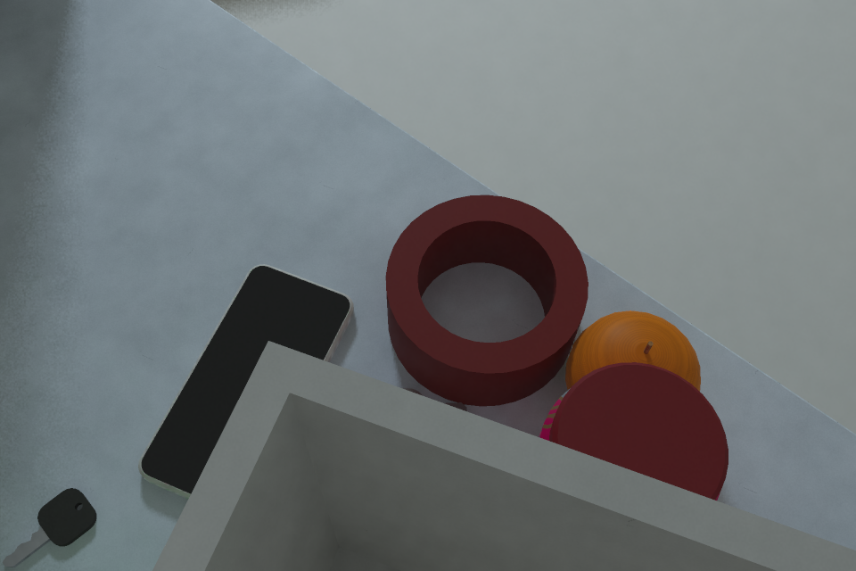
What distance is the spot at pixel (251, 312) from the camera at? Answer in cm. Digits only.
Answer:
52.9
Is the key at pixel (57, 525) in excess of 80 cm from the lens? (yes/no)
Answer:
No
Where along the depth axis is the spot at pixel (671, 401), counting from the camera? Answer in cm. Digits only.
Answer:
37.5
